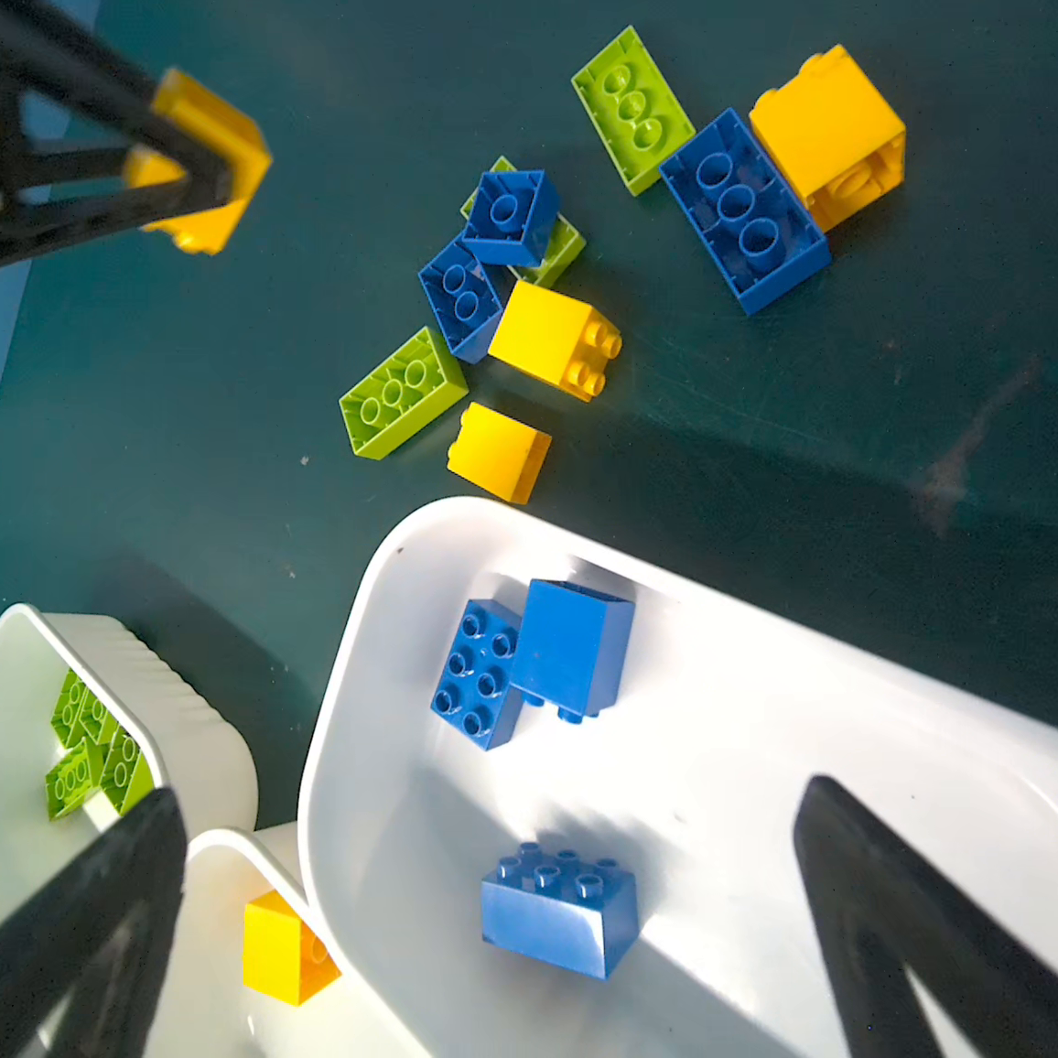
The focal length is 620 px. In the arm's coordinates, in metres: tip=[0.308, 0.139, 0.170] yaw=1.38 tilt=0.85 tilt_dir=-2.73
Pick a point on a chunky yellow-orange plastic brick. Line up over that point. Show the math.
Chunky yellow-orange plastic brick: pixel (244, 151)
Going straight down, the gripper lands at: (705, 699)
Error right in the picture: about -0.107 m
Error up in the picture: about 0.172 m
Picture right, in the arm's axes = (cos(yaw), sin(yaw)) = (cos(1.38), sin(1.38)) = (0.190, 0.982)
Picture up, in the arm's axes = (-sin(yaw), cos(yaw)) = (-0.982, 0.190)
Move = error right * picture right + error up * picture up = -0.107 * (0.190, 0.982) + 0.172 * (-0.982, 0.190) = (-0.189, -0.072) m
Target = tip + move = (0.308, 0.139) + (-0.189, -0.072) = (0.119, 0.067) m
Length of the move = sqrt((-0.189)^2 + (-0.072)^2) = 0.202 m
Already lined up (within 0.02 m)? 0.202 >= 0.02, so no
